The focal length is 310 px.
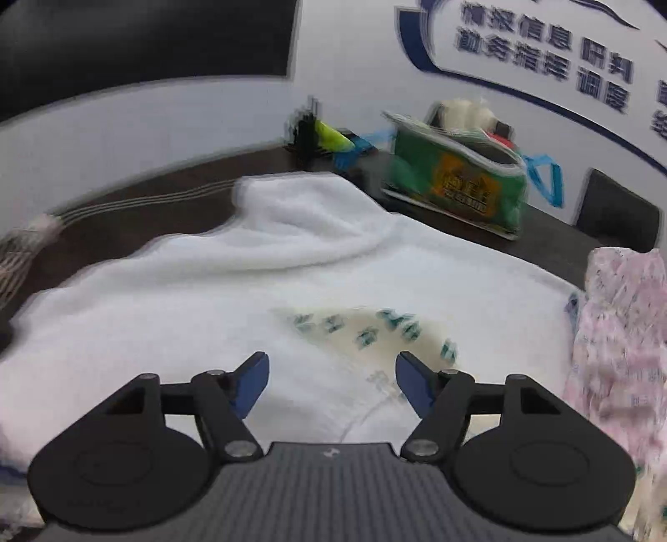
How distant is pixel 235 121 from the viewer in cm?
194.7

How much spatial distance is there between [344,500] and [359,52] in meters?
2.97

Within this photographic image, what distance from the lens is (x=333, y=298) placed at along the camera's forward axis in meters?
0.31

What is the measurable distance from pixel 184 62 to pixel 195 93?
23.4 cm

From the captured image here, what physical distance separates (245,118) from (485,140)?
2044 mm

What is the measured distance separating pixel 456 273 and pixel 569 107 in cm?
227.9

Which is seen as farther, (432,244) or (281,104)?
(281,104)

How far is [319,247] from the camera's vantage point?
1.155 ft

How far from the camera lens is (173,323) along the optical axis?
0.828 feet

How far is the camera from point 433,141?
490 mm

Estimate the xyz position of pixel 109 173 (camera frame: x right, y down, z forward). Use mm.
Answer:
(-1302, -641, 1380)

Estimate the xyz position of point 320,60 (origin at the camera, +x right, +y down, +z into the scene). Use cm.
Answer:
(-11.5, -190.6, 215.8)

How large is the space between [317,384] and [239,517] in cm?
19.1

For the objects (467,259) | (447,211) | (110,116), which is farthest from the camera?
(110,116)

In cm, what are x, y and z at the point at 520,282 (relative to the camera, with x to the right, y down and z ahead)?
(26.0, -0.3, 38.2)

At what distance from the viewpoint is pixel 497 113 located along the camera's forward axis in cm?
185.9

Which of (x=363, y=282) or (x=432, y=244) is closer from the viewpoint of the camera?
(x=363, y=282)

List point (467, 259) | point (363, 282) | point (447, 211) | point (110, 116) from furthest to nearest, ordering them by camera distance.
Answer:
1. point (110, 116)
2. point (447, 211)
3. point (467, 259)
4. point (363, 282)

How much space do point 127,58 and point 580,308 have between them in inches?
82.35

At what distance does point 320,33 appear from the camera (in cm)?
197.8

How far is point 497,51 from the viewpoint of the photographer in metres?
1.60

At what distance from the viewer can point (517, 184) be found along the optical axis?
44.8 centimetres
